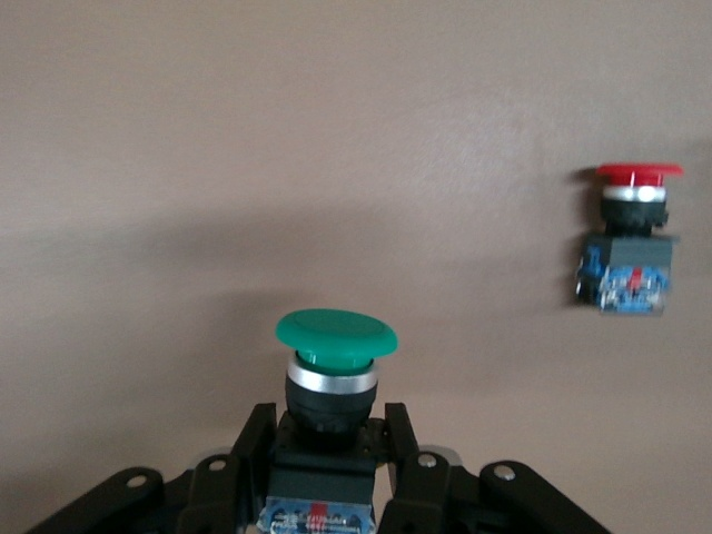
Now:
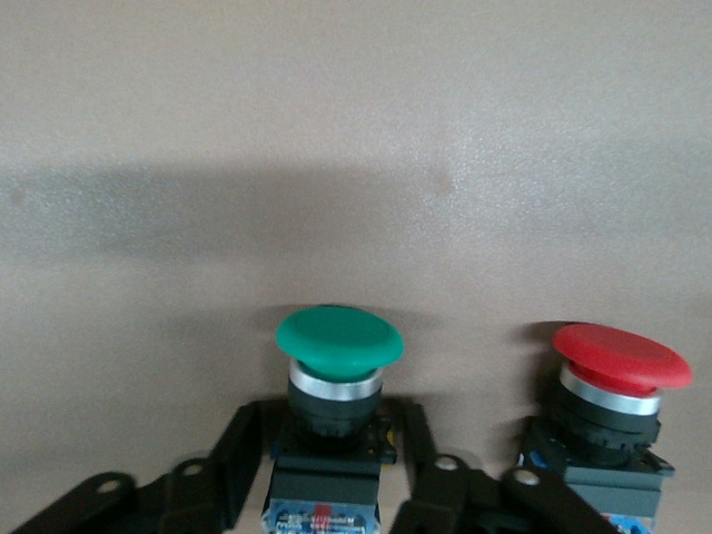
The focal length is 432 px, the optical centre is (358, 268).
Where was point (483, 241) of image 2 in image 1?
[545, 117]
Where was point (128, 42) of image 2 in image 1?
[326, 17]
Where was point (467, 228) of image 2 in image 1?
[534, 110]
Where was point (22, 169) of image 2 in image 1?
[267, 99]
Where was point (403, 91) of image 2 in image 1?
[489, 29]
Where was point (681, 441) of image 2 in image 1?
[687, 240]
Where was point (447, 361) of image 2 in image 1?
[529, 197]
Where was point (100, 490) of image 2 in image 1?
on the gripper
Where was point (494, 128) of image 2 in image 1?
[546, 45]
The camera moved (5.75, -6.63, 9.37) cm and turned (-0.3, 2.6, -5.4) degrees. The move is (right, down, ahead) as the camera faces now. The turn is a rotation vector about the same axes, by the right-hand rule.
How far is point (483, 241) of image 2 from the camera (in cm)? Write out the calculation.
In image 1: (545, 117)
Lens distortion: small
Without the rotation = (545, 117) rotated by (0.3, -2.6, 5.4) degrees = (536, 134)
Shift in y = 134 − 241 = -107 px
Pixels from centre = 134 − 268 = -134 px
Depth = (focal length × move down − pixels from centre × move ahead) ÷ shift = (432 × (-6.63) − (-134) × 9.37) ÷ (-107) = (-2864.16 − (-1255.58)) ÷ (-107) = -1608.58 ÷ (-107) = 15.0 cm
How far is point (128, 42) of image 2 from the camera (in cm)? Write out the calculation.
In image 1: (326, 17)
Lens distortion: small
Without the rotation = (326, 17) rotated by (0.3, -2.6, 5.4) degrees = (330, 10)
Shift in x = 330 − 128 = 202 px
Pixels from centre = 330 − 358 = -28 px
Depth = (focal length × move right − pixels from centre × move ahead) ÷ shift = (432 × 5.75 − (-28) × 9.37) ÷ 202 = (2484 − (-262.36)) ÷ 202 = 2746.36 ÷ 202 = 13.6 cm
